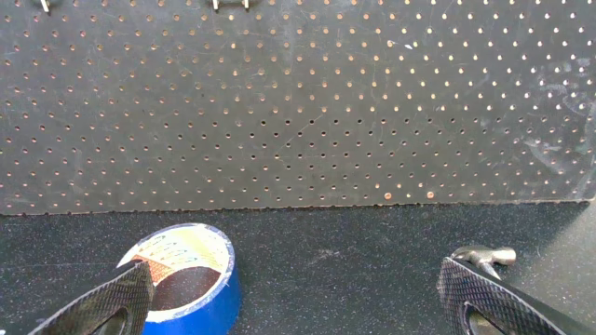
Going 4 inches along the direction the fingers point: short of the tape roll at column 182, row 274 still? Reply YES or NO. YES
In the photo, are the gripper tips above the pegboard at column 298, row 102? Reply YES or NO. NO
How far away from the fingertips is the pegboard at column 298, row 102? 9.4 inches
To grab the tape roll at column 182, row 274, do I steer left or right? Left
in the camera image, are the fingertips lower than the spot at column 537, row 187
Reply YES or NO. YES
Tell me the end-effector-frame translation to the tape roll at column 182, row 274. Left: 4.3 inches, down: 5.8 inches, forward: 5.1 inches
